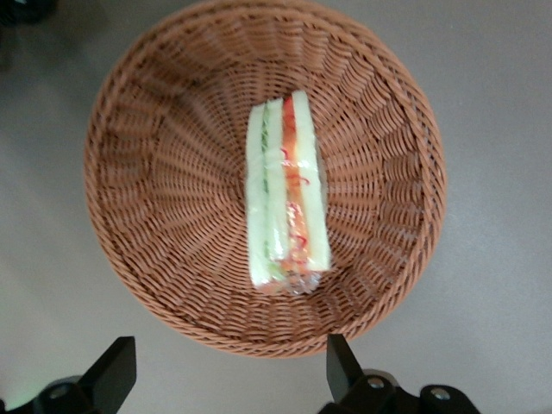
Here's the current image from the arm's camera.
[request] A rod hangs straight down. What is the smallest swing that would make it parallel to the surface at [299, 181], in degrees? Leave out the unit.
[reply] 63
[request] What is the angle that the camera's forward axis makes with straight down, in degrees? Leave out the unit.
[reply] 16
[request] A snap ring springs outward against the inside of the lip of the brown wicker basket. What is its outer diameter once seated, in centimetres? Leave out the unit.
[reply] 27.0
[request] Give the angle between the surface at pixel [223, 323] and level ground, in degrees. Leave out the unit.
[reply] 58
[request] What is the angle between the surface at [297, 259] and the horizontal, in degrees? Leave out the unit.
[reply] 7
